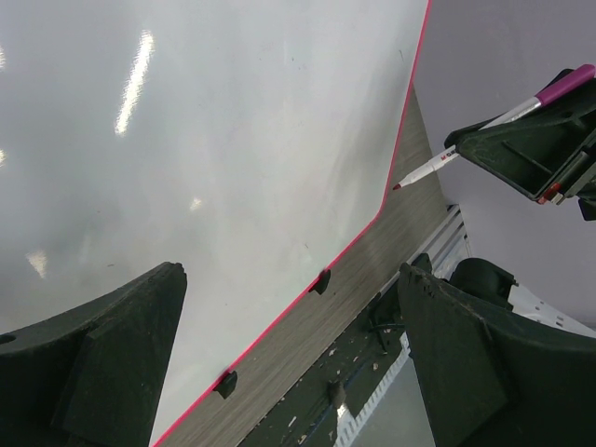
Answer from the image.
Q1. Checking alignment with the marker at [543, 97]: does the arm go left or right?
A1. Right.

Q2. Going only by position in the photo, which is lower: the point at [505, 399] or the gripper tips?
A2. The point at [505, 399].

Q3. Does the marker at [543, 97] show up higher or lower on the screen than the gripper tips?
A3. Higher.

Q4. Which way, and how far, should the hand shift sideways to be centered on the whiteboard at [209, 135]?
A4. Left by 4.0 centimetres.

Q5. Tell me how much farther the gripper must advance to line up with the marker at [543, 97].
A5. 17.4 centimetres.

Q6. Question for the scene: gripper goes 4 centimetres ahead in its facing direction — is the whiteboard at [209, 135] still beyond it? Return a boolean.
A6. True

